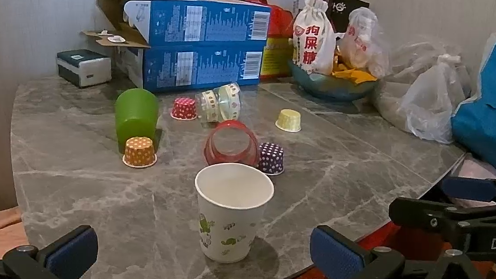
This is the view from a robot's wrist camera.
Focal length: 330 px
[request] How wide does the hand have to open to take the paper cup @ (233, 212), in millimeters?
[reply] 58
[request] Estimate how far from the lens the paper cup @ (233, 212) is. Use millimeters.
[reply] 270
[request] How long is the paper cup @ (233, 212) at its longest point, in millimeters?
[reply] 96
